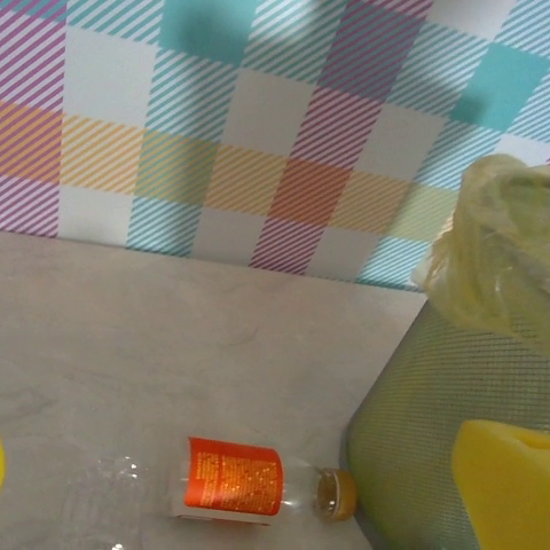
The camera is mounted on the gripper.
Which way should you move, and how far in each direction, so you point directly at the orange label at (234, 478)? A rough figure will do.
To line the gripper up with the orange label at (234, 478), it should move 1 cm right and 21 cm down.
How far ahead along the tool axis is the orange label at (234, 478) from the TCP? A rough figure will do.
The approach depth from the fingertips to the orange label at (234, 478) is about 17 cm.
